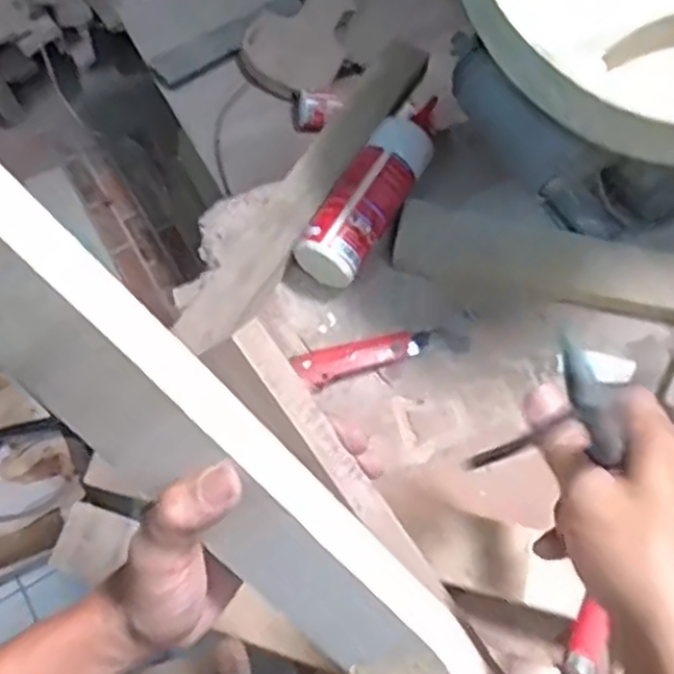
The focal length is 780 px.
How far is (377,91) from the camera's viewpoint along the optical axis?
32.46 inches

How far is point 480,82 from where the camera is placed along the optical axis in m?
0.574

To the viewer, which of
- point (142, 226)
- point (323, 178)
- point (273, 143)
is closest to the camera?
point (323, 178)

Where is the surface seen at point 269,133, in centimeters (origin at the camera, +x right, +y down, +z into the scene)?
(-11.1, -33.2, 126.4)

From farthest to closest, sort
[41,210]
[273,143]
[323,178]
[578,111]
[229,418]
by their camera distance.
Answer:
[273,143]
[323,178]
[578,111]
[229,418]
[41,210]

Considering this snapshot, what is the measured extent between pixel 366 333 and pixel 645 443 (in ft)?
1.374

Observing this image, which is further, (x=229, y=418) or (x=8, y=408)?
(x=8, y=408)

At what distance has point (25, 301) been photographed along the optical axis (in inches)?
11.84

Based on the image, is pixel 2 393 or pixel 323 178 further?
pixel 2 393

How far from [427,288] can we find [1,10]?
3.504ft

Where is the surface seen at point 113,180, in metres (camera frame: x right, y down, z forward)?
(-0.478, -0.334, 1.651)

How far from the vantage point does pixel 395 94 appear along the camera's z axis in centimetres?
83.3

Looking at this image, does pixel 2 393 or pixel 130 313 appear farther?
pixel 2 393

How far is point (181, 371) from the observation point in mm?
349

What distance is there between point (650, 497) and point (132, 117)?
5.229 feet

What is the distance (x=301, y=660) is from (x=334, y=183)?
44.6 centimetres

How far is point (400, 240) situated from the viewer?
78.1cm

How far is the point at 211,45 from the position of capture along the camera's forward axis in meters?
1.308

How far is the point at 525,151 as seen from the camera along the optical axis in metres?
0.566

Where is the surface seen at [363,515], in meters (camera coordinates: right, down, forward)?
(0.014, 0.093, 0.407)

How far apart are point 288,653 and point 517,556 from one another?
20.6 centimetres

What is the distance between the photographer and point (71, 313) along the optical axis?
0.306 m

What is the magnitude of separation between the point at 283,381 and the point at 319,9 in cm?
115.6
